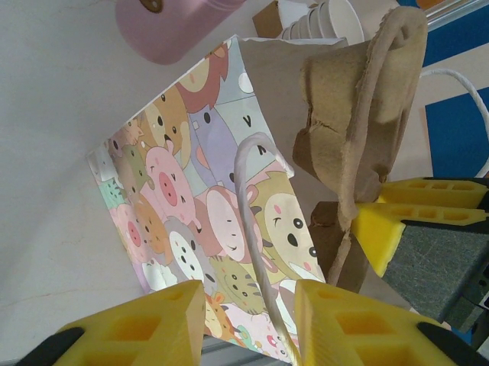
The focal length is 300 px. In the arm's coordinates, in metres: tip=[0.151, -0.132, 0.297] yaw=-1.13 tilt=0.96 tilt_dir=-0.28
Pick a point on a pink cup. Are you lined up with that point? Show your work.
Pink cup: pixel (163, 36)
Spot straight below the gripper: (55, 263)
Error right in the picture ≈ 0.074 m
Error up in the picture ≈ 0.266 m
Picture right, in the arm's axes = (cos(yaw), sin(yaw)) = (cos(-1.13), sin(-1.13)) = (0.427, -0.904)
Picture up, in the arm's axes = (-sin(yaw), cos(yaw)) = (0.904, 0.427)
Move = error right * picture right + error up * picture up = 0.074 * (0.427, -0.904) + 0.266 * (0.904, 0.427) = (0.272, 0.047) m
Goal = tip + move = (0.151, -0.132) + (0.272, 0.047) = (0.423, -0.085) m
Length of the move = sqrt(0.272^2 + 0.047^2) = 0.276 m
Lined up (within 0.02 m)? 0.276 >= 0.02, so no
